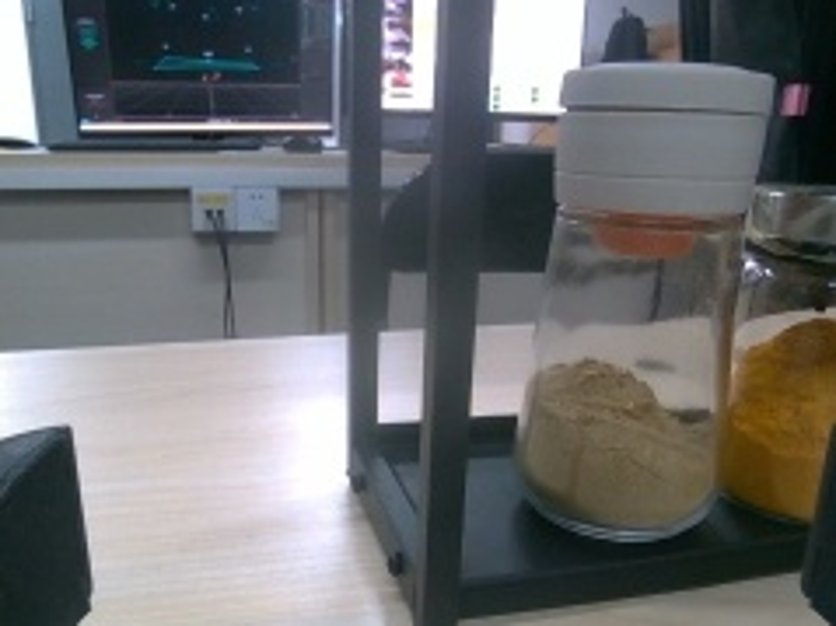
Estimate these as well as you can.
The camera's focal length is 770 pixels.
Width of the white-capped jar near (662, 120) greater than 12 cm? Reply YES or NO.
NO
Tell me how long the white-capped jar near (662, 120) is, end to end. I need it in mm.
153 mm
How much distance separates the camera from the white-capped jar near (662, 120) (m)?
0.230 m
